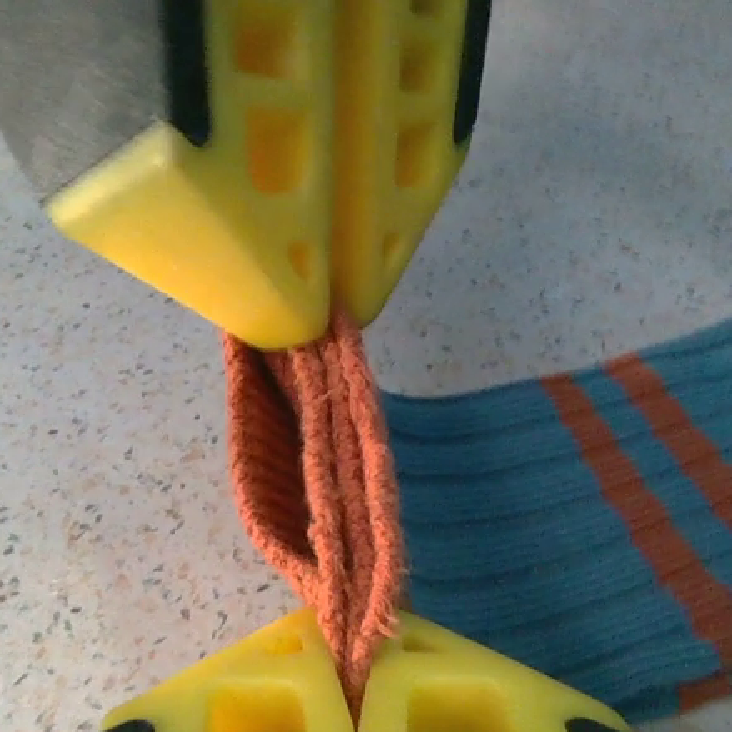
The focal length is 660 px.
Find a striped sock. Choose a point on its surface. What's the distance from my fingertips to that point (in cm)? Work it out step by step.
Where the fingertips would meet: pixel (357, 649), depth ≈ 9.3 cm
Striped sock: pixel (647, 524), depth ≈ 14.2 cm
Ahead = object depth − fingertip depth = 14.2 − 9.3 = 4.9 cm
Right of the fingertips ≈ 6.4 cm
Down from the fingertips ≈ -0.9 cm
Total distance = √(ahead² + right² + down²) = √(4.9² + 6.4² + (-0.9)²) = 8.1 cm
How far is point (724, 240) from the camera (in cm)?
21.0
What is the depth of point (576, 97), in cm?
27.3
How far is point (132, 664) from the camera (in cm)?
14.3
